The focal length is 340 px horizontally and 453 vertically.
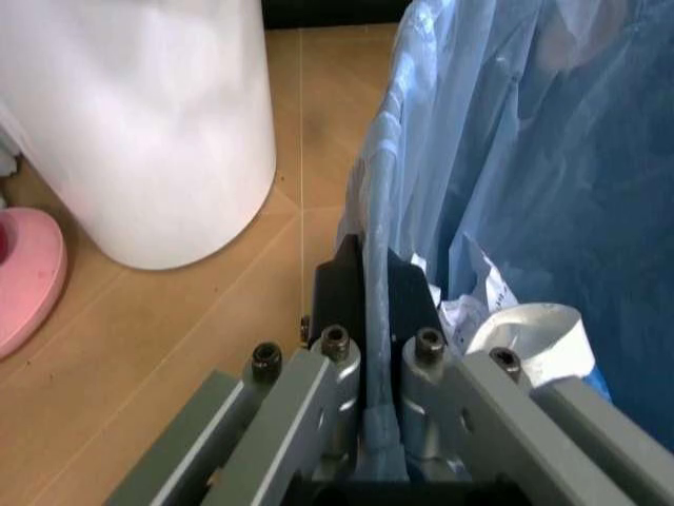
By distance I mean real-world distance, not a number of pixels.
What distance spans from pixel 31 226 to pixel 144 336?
0.257 meters

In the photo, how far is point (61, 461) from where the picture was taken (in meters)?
0.418

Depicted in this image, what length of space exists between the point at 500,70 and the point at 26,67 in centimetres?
40.5

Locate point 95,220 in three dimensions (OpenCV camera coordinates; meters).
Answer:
(-0.336, -0.035, 0.473)

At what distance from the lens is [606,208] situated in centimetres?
20.0

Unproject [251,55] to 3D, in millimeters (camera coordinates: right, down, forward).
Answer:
(-108, -192, 436)

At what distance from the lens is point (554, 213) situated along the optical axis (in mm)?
215

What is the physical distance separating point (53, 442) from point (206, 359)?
0.196 m

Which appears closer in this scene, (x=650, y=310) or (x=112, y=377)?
(x=650, y=310)

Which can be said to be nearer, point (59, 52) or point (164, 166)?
point (59, 52)

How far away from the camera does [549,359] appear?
0.505ft

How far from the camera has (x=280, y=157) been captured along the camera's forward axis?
2.085ft

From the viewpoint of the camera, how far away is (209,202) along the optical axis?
0.480 meters

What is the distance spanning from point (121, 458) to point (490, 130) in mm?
484

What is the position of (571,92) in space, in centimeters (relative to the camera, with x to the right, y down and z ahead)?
(12.7, -6.6, 18.3)

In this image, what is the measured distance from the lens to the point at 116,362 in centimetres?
47.1

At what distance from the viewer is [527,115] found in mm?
195

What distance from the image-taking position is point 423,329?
8.9 cm

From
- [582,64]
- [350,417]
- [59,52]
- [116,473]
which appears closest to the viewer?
[350,417]

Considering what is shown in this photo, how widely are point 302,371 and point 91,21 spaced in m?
0.347

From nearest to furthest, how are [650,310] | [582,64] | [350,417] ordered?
[350,417], [582,64], [650,310]

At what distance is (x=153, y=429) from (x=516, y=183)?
1.500 feet

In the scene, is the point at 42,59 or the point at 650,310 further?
the point at 42,59
